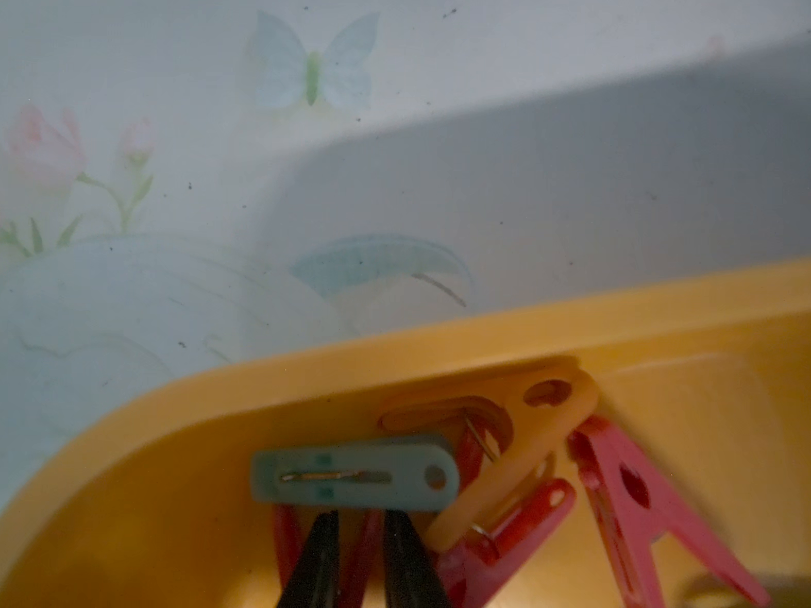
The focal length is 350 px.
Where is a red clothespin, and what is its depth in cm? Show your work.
Position in the image: (640, 508)
Endpoints: (612, 569), (686, 504)
Size in the image = √((686 - 612)² + (569 - 504)²) = 98 px
Physical size ≈ 2.5 cm
Depth = focal length · physical size / size in the image = 350 · 2.5 / 98 = 8.9 cm
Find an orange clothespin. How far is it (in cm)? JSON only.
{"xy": [551, 409], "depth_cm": 8.5}
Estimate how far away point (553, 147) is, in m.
0.107
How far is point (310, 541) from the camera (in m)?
0.079
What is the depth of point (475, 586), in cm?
8.9
